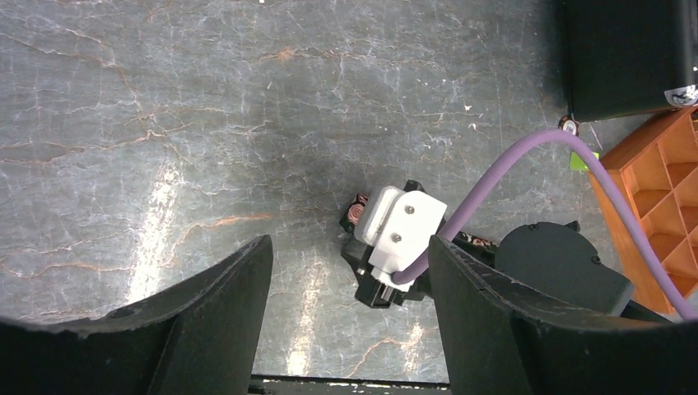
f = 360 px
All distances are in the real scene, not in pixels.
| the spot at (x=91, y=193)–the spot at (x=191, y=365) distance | 313 mm |
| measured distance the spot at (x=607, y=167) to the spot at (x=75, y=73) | 639 mm |
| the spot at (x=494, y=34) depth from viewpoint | 456 mm |
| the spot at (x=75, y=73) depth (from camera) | 304 mm |
